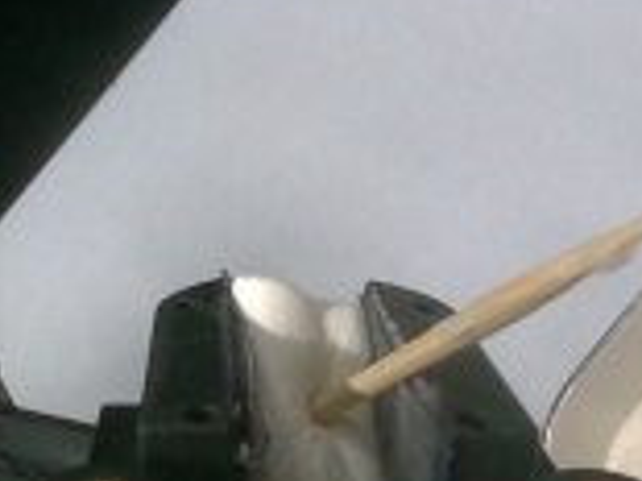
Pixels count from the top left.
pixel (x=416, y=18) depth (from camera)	14.1 in.
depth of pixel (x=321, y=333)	4.4 in.
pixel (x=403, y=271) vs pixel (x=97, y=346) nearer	Pixel (x=403, y=271).
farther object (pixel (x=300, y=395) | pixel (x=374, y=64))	Pixel (x=374, y=64).
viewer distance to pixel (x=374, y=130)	13.2 in.
